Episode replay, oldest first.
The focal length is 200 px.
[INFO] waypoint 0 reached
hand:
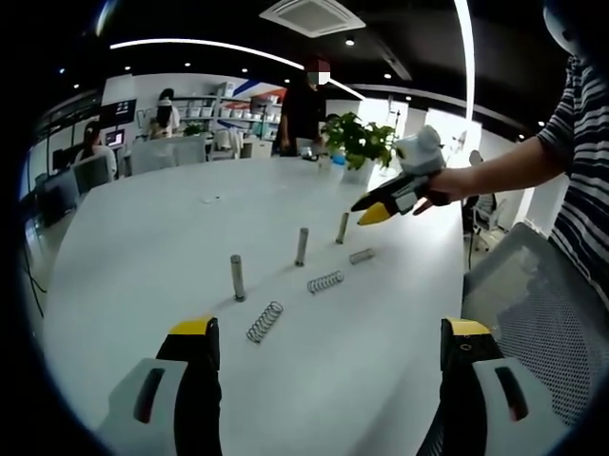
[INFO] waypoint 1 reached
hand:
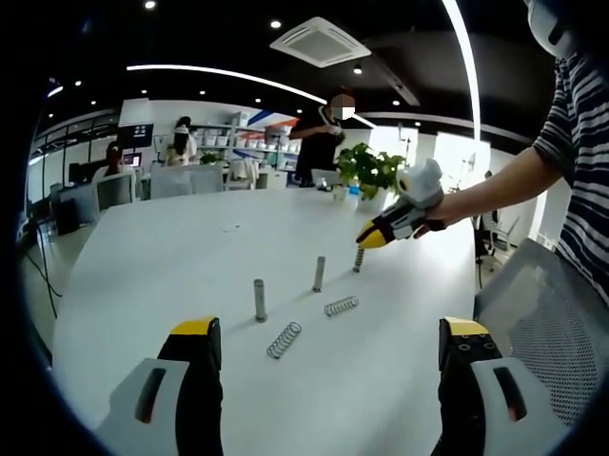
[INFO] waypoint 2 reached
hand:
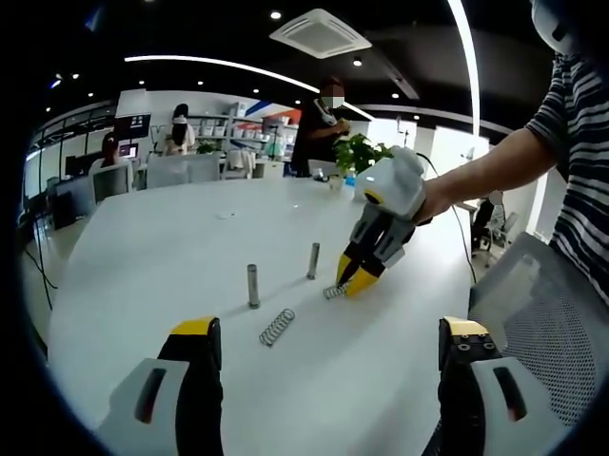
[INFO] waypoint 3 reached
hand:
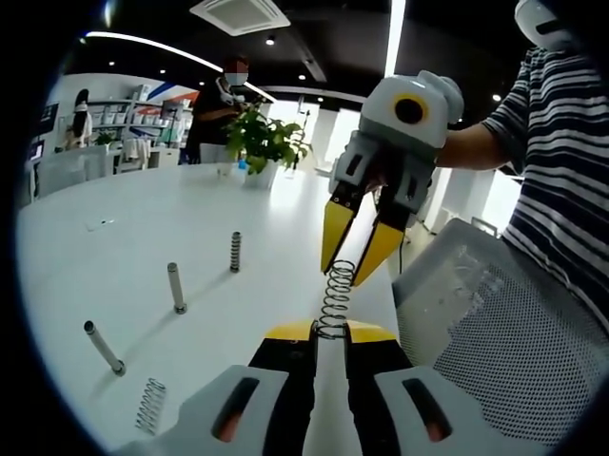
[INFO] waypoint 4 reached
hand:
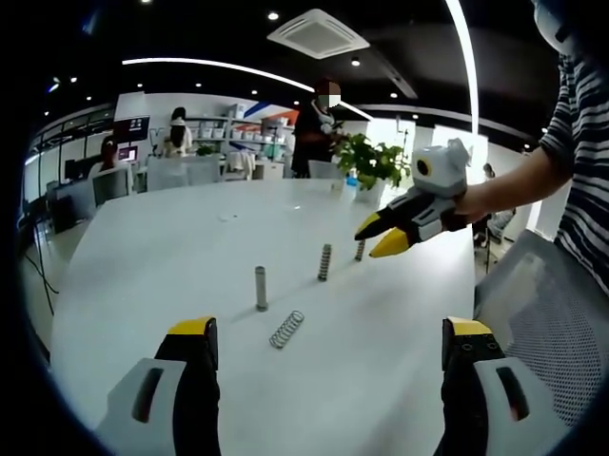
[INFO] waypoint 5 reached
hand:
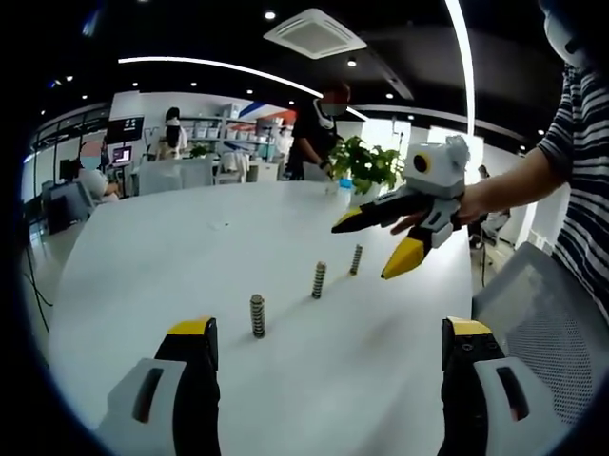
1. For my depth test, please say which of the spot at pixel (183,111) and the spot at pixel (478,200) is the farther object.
spot at pixel (183,111)
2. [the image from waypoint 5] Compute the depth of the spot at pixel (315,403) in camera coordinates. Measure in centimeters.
13.9
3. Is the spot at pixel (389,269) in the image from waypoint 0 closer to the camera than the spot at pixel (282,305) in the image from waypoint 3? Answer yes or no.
no
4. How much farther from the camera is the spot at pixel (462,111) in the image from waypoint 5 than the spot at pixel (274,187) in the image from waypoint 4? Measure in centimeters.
168.2
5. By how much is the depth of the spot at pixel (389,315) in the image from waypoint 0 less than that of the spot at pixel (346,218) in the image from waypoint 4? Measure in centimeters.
43.4
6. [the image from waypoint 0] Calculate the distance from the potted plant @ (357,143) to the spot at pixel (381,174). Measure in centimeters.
52.6
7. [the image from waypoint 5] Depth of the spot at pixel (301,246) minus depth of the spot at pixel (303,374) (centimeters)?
28.8
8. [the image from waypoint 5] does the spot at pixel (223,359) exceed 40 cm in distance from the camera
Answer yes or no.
no
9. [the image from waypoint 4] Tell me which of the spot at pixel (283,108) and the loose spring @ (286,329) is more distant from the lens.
spot at pixel (283,108)
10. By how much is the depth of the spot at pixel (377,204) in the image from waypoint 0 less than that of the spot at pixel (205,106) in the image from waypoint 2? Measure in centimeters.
280.2
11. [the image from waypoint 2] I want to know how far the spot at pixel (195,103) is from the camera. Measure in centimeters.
295.4
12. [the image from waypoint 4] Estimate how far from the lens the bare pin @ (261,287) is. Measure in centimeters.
21.9
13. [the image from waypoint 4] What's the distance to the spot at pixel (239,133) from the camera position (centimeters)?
364.4
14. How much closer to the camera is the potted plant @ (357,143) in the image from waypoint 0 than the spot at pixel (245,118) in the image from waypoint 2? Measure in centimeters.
280.5
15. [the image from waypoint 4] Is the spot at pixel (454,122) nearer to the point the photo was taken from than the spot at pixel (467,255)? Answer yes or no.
no
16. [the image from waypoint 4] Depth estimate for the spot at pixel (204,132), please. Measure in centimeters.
315.9
